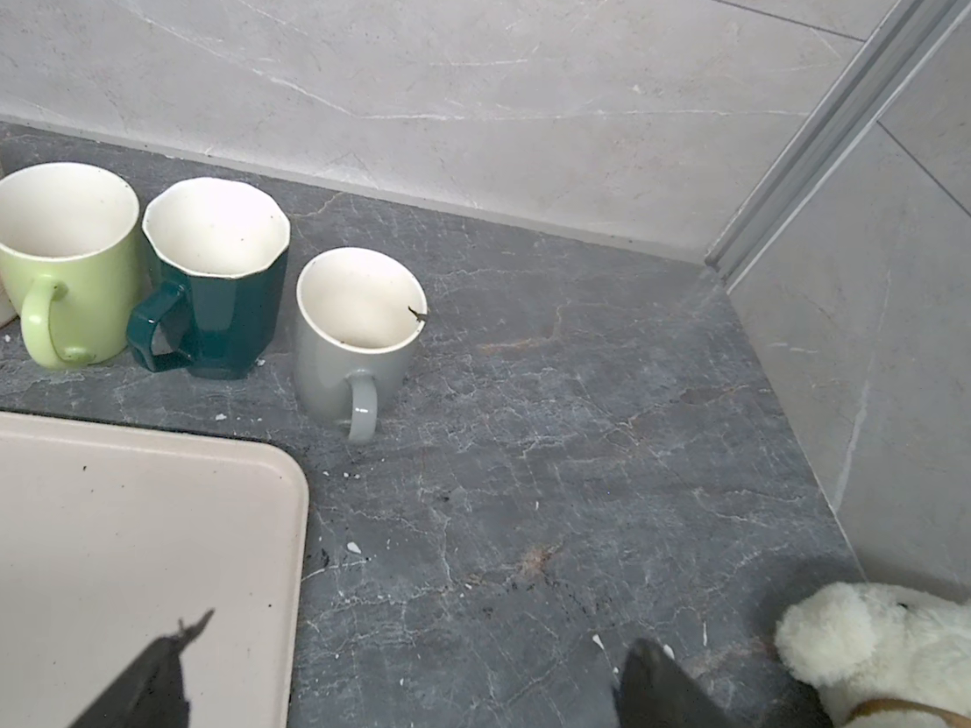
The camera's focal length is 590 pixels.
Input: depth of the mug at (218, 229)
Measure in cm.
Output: 37.5 cm
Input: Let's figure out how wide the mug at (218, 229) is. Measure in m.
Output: 0.074 m
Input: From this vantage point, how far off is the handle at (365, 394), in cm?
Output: 33.5 cm
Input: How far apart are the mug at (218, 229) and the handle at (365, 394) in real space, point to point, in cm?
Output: 14.0 cm
